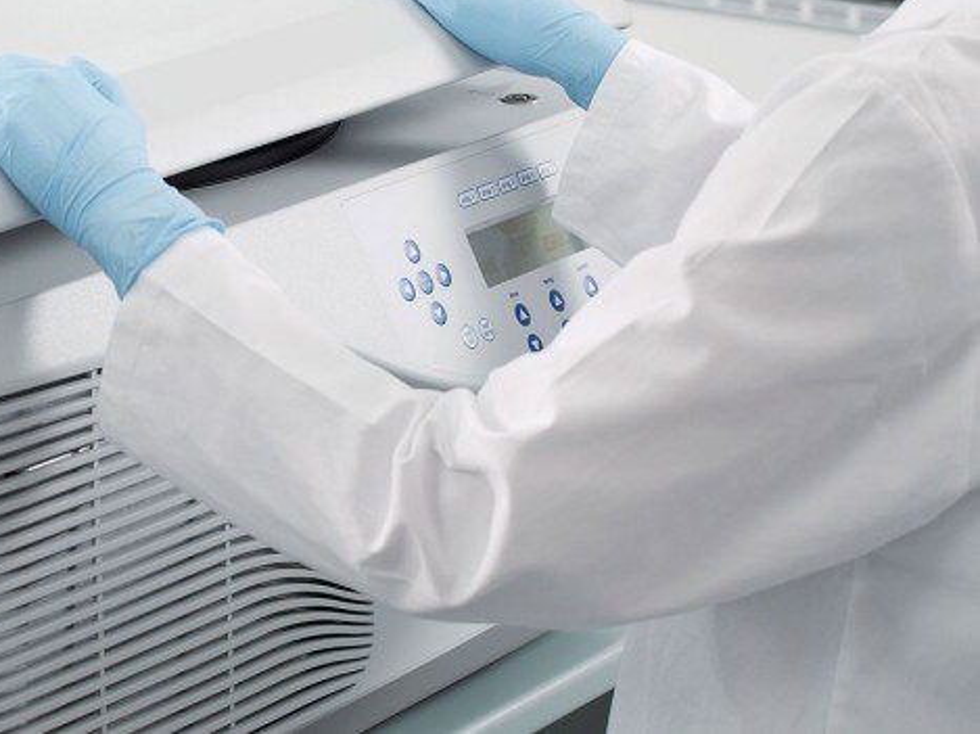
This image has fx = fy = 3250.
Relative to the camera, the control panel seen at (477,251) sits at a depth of 199 cm.
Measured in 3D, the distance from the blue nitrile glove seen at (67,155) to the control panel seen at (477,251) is 36 cm.
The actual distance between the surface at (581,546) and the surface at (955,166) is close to 27 cm.
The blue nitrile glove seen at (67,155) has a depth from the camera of 173 cm.
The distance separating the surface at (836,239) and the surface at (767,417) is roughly 10 cm.
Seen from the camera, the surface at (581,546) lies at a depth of 168 cm.
